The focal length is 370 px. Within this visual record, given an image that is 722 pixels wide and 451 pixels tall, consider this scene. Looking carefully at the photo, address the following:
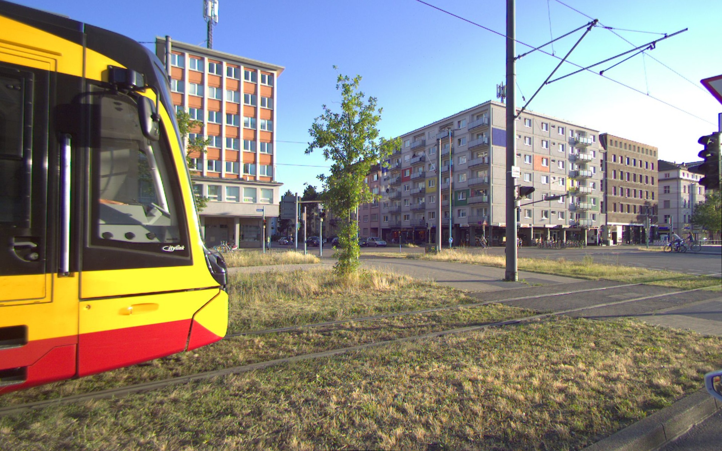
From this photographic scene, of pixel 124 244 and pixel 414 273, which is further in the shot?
pixel 414 273

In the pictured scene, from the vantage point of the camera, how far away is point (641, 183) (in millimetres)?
78616

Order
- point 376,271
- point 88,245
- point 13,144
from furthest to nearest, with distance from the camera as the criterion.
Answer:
1. point 376,271
2. point 88,245
3. point 13,144

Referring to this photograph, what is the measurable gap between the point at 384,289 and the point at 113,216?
6.79 metres

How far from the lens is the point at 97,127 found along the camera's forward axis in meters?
3.06

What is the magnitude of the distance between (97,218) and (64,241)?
56cm

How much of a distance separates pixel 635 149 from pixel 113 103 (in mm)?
96005

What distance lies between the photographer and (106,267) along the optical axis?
323cm

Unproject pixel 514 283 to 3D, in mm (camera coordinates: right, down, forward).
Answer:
(4379, 1544, 10718)

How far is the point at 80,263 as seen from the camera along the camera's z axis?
3.15 m

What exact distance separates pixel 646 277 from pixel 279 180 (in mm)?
41322

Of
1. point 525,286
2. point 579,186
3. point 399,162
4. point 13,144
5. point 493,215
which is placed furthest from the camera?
point 399,162

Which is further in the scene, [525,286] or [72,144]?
[525,286]

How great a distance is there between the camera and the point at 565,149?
212 ft

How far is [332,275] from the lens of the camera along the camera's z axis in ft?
32.8

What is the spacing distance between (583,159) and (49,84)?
7718 cm

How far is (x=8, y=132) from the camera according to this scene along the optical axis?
2.92 m

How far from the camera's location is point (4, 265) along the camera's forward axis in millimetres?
2859

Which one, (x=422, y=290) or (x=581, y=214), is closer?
(x=422, y=290)

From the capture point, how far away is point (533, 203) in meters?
60.1

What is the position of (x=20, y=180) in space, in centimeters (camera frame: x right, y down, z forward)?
(-274, -37, 295)

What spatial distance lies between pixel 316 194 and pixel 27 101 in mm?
7058

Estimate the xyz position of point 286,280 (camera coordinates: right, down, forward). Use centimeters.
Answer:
(-226, 148, 1088)
